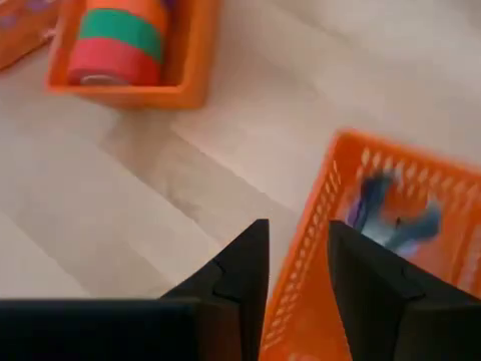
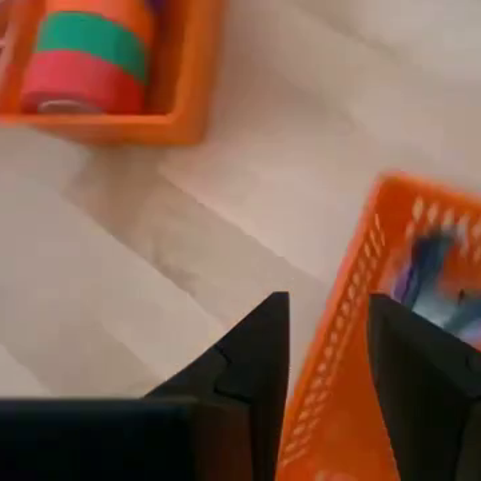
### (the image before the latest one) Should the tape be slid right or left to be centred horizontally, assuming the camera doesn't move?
right

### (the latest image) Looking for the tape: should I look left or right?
left

